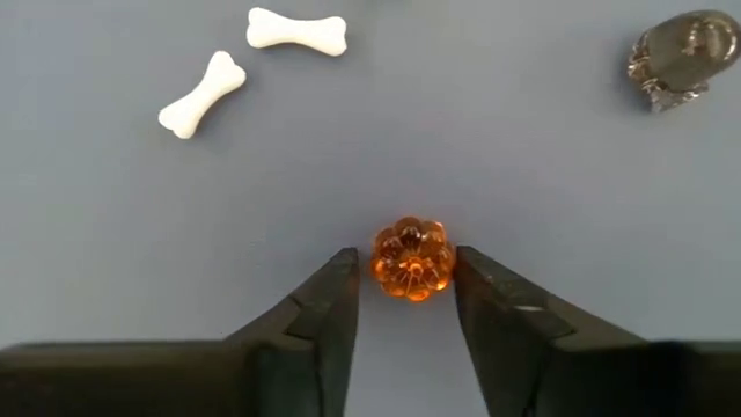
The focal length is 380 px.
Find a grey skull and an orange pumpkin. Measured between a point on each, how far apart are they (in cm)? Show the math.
Grey skull: at (679, 52), depth ≈ 8.7 cm
Orange pumpkin: at (412, 257), depth ≈ 9.8 cm
Gap across the image ≈ 7.9 cm
Depth gap = 9.8 - 8.7 = 1.1 cm
Total distance = sqrt(gap across the image^2 + depth gap^2) = sqrt(7.9^2 + 1.1^2) = 8.0 cm
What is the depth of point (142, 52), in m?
0.10
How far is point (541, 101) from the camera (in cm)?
10.2
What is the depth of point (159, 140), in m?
0.10
